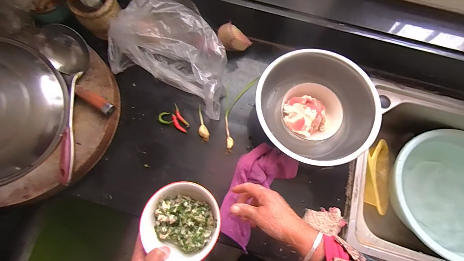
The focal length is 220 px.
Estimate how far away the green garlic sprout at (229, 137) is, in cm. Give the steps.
Edge pixels: (258, 77), (228, 153)
True size ~ 20.7 cm
Size in pixels = sqrt((258 - 228)**2 + (153 - 77)**2) = 82 px
Distance = focal length * true size / size in pixels = 220 * 20.7 / 82 = 55.5 cm
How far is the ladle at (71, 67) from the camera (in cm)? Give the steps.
Edge pixels: (43, 26), (70, 181)
True size ~ 33.9 cm
Size in pixels = sqrt((70 - 43)**2 + (181 - 26)**2) = 157 px
Distance = focal length * true size / size in pixels = 220 * 33.9 / 157 = 47.5 cm
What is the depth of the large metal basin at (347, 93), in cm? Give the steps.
Edge pixels: (256, 110), (383, 110)
True size ~ 29.8 cm
Size in pixels = 383 - 256 = 127 px
Distance = focal length * true size / size in pixels = 220 * 29.8 / 127 = 51.6 cm
